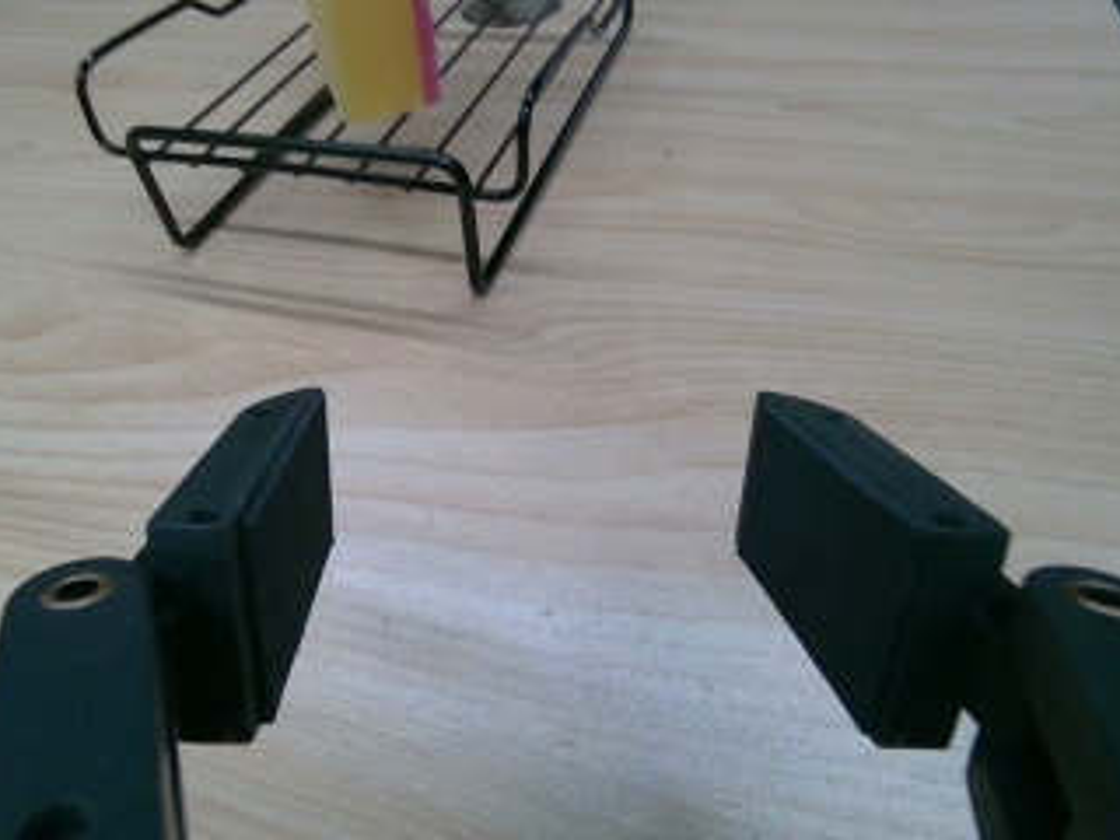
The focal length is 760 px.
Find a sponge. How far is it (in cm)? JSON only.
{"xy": [369, 57], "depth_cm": 21.5}
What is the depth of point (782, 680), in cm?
14.1
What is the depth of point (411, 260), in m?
0.24
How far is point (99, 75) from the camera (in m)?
0.37
